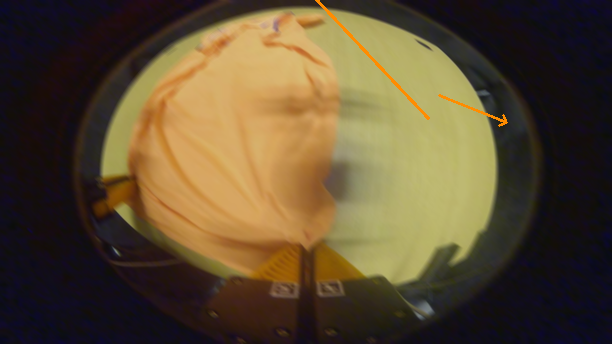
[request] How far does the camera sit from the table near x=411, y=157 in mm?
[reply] Estimated at 129 millimeters.
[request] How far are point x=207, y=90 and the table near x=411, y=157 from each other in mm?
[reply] I'd say 239 millimeters.
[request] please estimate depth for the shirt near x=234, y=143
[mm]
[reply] The depth is 125 millimeters.
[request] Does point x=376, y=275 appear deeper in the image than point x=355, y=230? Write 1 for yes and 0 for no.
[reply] 0
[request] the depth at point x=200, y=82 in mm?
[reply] It's about 122 millimeters away.
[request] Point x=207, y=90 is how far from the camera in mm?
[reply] I'd estimate 122 millimeters.
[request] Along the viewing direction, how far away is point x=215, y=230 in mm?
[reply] I'd say 131 millimeters.
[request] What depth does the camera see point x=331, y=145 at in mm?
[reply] I'd estimate 130 millimeters.
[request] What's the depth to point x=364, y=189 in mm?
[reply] Approximately 130 millimeters.
